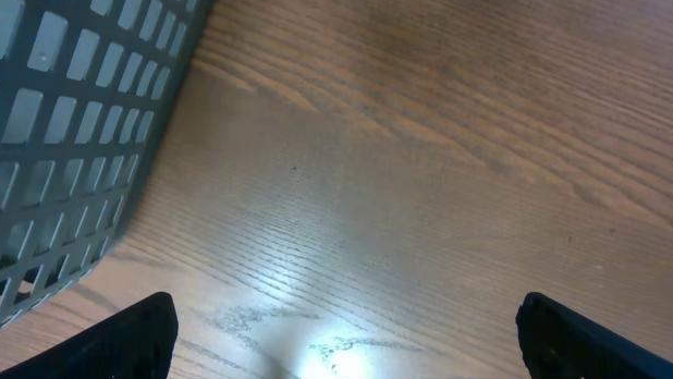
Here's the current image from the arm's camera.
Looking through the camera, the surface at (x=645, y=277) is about 31.7cm away.
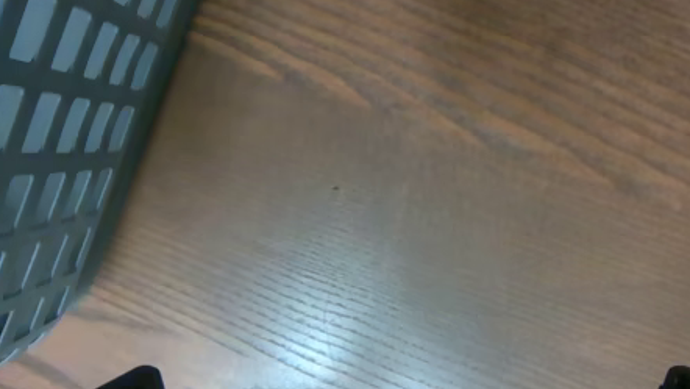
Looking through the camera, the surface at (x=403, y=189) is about 32.4cm away.
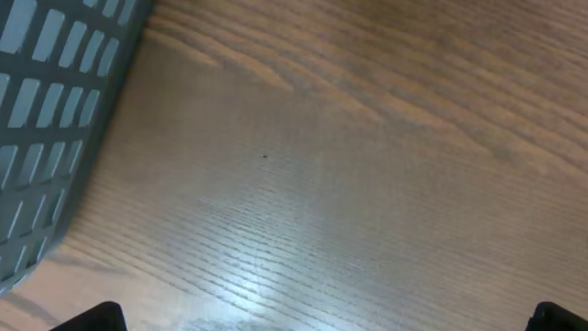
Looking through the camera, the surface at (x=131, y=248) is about 34.6cm away.
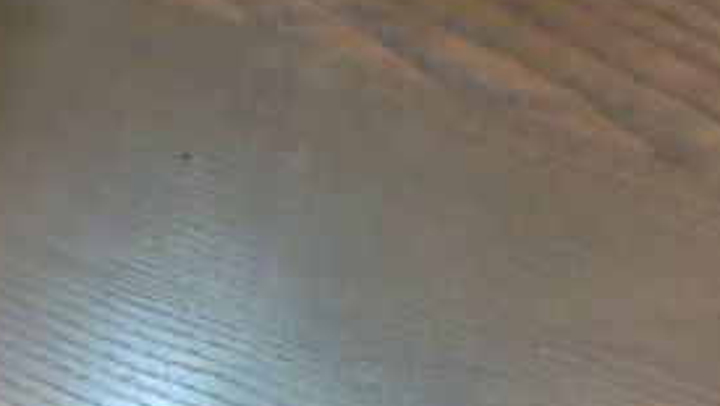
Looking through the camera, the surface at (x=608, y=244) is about 33.1cm away.
